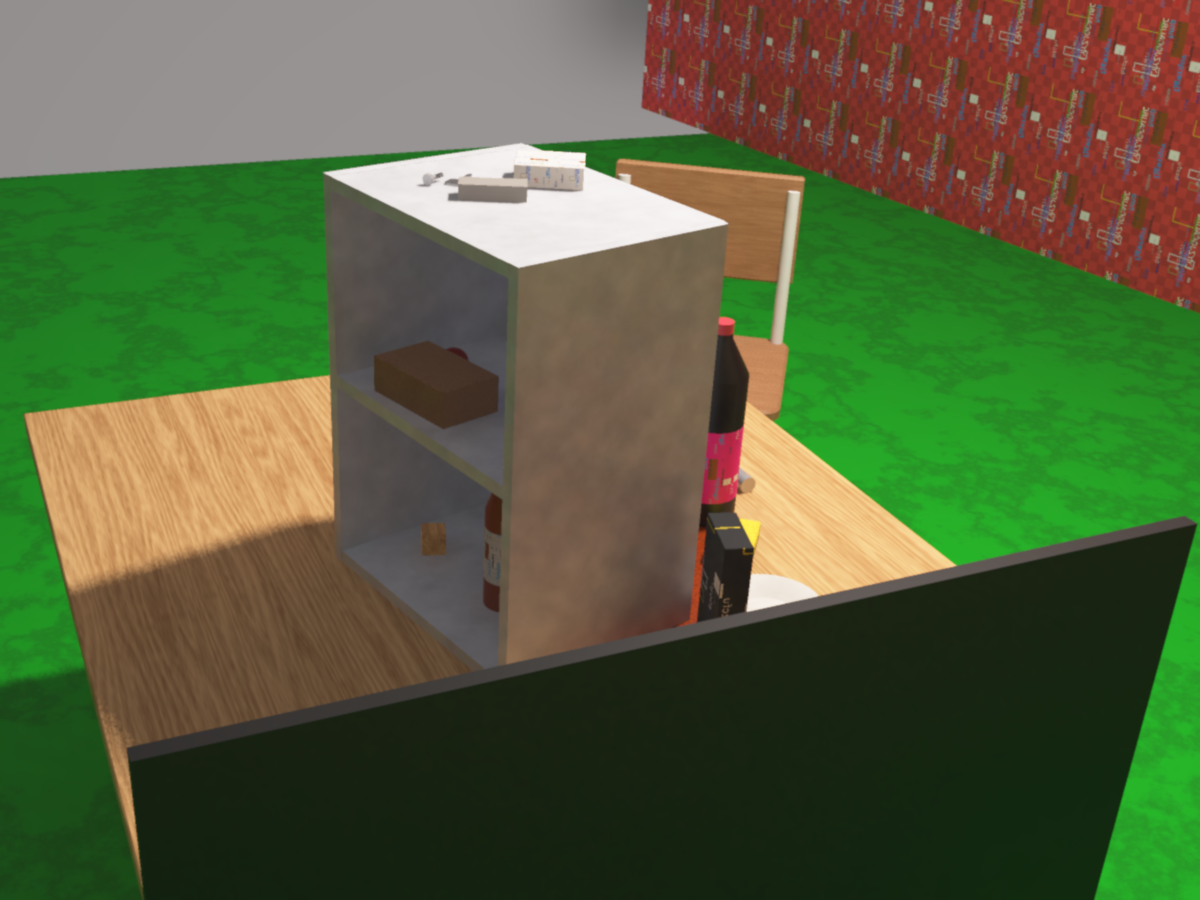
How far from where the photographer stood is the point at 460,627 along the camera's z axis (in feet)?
5.995

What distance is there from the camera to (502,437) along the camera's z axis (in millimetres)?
1726

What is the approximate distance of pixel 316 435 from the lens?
2.335 meters

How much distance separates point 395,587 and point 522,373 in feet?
1.588

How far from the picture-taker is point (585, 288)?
1.556 m

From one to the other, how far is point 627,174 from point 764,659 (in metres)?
1.955

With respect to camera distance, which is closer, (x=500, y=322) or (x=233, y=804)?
(x=233, y=804)

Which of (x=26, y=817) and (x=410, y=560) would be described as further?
(x=26, y=817)

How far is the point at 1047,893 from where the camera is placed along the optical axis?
6.125ft

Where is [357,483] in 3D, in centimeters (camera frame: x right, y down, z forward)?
(-33.0, 4.6, 195.4)

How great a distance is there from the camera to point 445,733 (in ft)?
4.322

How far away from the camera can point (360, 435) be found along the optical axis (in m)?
1.926

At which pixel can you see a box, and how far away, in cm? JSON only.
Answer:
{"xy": [725, 568], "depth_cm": 173.2}

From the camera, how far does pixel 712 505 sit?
211.4cm

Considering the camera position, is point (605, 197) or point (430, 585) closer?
point (605, 197)

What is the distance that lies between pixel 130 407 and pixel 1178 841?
6.459ft

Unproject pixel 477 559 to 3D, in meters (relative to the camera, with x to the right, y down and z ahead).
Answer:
(-0.169, 0.151, 1.979)

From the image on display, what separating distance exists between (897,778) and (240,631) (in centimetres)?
83.0
